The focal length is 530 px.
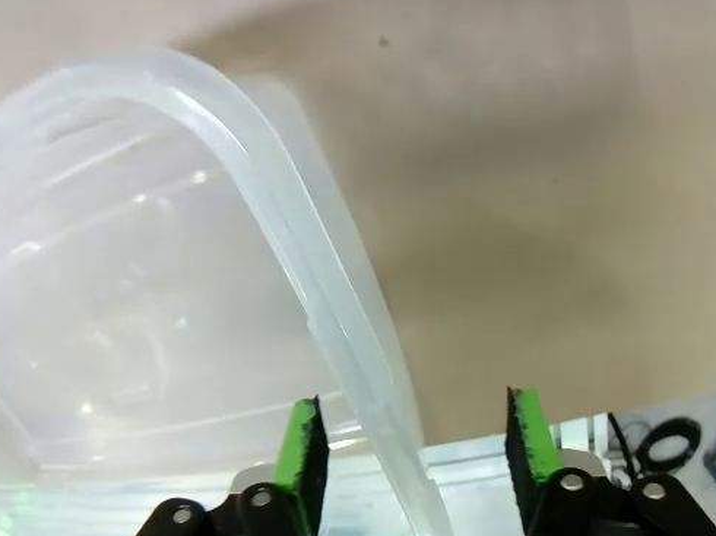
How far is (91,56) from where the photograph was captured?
17.5 centimetres

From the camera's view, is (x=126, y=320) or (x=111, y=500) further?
(x=111, y=500)

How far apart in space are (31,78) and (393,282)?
174 mm

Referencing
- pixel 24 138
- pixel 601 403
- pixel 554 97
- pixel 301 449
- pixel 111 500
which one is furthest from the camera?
pixel 111 500

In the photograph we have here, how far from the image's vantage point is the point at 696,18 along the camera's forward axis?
142 mm

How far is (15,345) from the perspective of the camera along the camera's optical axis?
0.26 metres

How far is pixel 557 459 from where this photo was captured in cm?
10.4

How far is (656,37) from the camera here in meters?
0.15

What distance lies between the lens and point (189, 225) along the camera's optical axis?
0.20 m

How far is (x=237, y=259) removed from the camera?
0.687ft

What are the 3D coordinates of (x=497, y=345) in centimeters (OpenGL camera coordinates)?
(5.8, -3.2, -21.5)

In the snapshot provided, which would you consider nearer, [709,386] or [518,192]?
[518,192]

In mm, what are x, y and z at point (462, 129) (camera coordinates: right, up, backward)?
(35, 48, -175)

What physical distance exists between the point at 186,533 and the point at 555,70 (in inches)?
6.63

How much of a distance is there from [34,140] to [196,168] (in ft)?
0.26

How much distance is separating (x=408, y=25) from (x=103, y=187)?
13.5cm

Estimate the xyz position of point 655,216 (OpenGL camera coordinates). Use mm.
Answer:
(112, 21, -179)

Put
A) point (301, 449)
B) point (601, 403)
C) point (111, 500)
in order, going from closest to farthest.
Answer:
point (301, 449)
point (601, 403)
point (111, 500)

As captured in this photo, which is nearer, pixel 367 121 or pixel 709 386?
pixel 367 121

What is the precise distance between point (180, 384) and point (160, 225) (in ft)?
0.28

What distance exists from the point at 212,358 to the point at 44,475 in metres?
0.21

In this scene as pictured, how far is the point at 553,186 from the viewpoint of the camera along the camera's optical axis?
0.590ft

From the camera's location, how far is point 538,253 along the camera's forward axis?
0.19 metres
